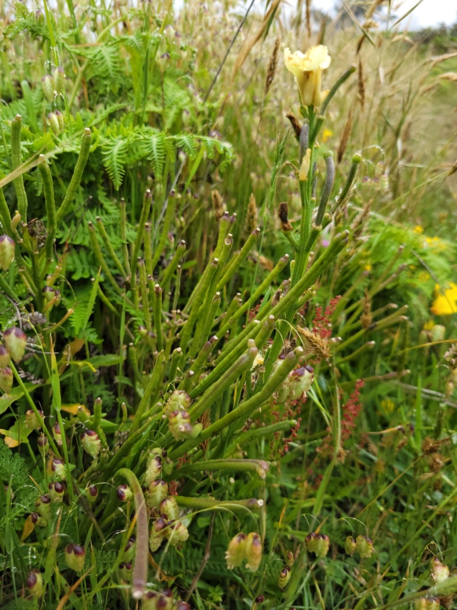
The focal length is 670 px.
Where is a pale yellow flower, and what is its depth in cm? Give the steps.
Location: (308, 72)
Edges: (306, 51), (313, 105)
Apparent span = √((313 - 306)² + (105 - 51)²) = 54 px
True span ≈ 2.4 cm
Distance from the camera = focal length × true span / apparent span = 670 × 2.4 / 54 = 29.8 cm
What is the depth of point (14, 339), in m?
0.285
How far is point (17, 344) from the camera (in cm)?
28.6
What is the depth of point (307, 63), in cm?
29.1
